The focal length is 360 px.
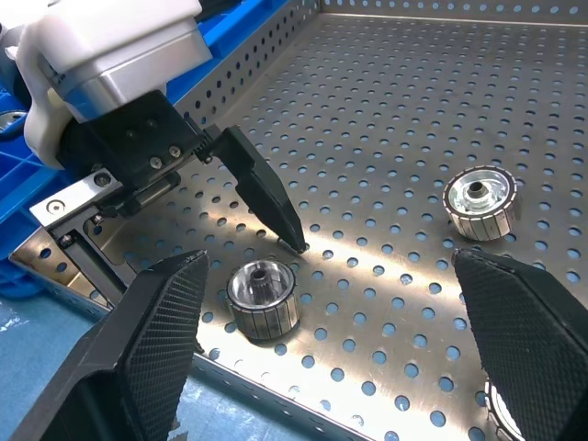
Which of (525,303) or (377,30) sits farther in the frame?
(377,30)

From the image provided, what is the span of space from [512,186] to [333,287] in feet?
0.389

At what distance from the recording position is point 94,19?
92mm

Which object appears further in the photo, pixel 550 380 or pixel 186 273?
pixel 186 273

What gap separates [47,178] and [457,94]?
33.4cm

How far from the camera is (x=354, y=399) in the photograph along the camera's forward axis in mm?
179

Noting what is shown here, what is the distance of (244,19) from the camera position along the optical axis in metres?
0.338

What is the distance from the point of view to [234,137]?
19.2 cm

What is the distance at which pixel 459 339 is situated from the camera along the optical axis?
0.190 meters

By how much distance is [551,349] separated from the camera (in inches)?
2.57

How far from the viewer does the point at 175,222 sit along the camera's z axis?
270 millimetres

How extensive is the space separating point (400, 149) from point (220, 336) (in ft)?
0.652

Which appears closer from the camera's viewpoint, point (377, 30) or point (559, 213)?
point (559, 213)

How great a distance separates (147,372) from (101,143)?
0.108m

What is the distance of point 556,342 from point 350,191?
0.210m

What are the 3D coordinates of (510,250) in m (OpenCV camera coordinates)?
(0.136, 0.019, 0.222)

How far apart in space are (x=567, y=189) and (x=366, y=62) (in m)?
0.239

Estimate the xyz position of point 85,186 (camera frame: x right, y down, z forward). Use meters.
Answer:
(-0.083, -0.014, 0.148)

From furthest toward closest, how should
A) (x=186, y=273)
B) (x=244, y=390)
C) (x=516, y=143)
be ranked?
(x=516, y=143)
(x=244, y=390)
(x=186, y=273)

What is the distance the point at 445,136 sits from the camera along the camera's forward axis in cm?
29.6

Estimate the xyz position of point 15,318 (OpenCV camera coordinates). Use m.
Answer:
(-0.186, 0.067, 0.247)

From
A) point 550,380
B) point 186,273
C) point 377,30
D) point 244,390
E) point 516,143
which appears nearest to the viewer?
point 550,380

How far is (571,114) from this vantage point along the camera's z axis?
0.960 feet
